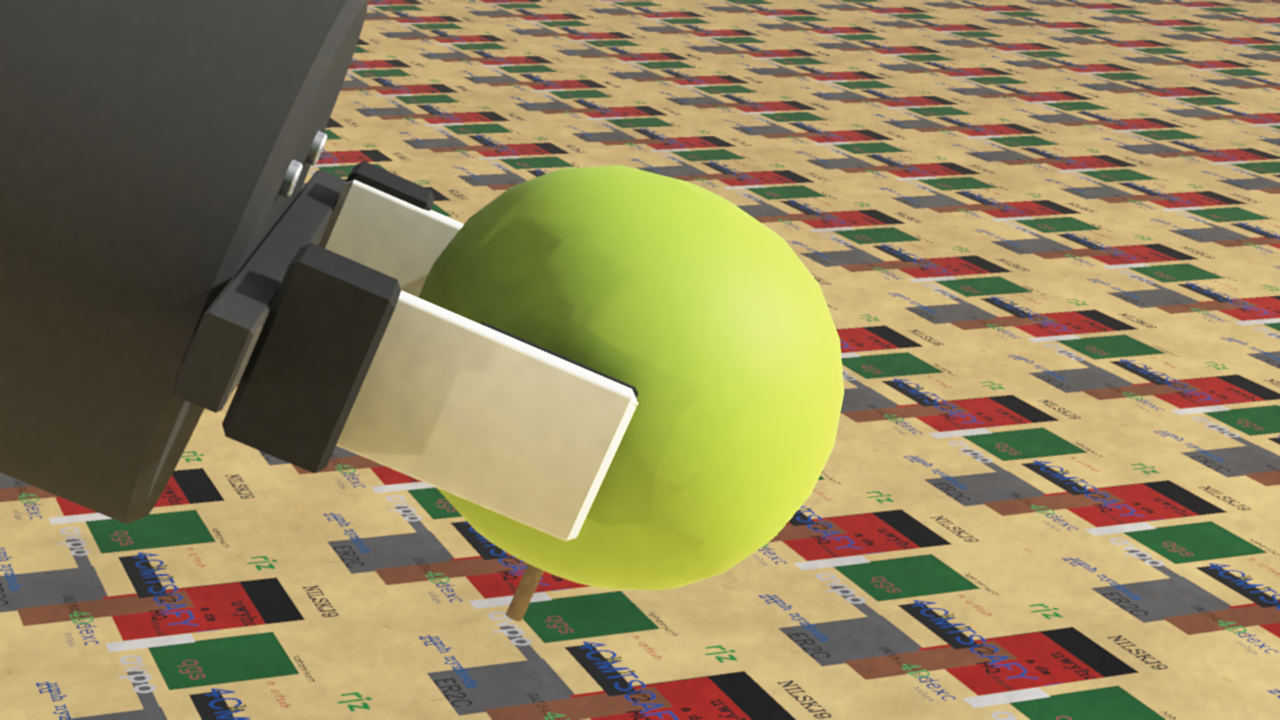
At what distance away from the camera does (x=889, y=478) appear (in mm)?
1264

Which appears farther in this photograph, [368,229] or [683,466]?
[368,229]

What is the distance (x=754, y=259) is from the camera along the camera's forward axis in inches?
12.31

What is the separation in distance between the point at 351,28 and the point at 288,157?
26 mm

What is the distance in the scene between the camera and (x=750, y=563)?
3.718 feet

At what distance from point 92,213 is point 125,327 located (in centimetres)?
1.5

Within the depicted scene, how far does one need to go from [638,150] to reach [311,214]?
5.909ft

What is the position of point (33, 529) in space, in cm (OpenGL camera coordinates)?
(-29.8, -8.3, -114.4)

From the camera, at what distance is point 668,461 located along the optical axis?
30.3cm

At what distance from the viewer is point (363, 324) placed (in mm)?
279

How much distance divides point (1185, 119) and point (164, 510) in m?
1.501

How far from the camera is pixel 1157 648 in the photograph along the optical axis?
1.048m

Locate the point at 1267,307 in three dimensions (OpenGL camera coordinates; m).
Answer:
(0.446, 0.037, -1.656)

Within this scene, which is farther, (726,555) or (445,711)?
(445,711)

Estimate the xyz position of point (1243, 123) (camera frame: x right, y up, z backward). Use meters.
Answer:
(0.620, 0.243, -2.391)

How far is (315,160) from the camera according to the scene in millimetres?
338

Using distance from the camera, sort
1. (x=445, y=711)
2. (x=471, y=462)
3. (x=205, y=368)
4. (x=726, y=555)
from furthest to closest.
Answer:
(x=445, y=711) → (x=726, y=555) → (x=471, y=462) → (x=205, y=368)

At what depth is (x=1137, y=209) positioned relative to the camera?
77.31 inches

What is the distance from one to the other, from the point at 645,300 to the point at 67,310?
0.073m

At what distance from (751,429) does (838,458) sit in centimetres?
99.4

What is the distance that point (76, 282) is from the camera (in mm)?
285

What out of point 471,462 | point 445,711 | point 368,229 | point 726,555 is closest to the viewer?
point 471,462
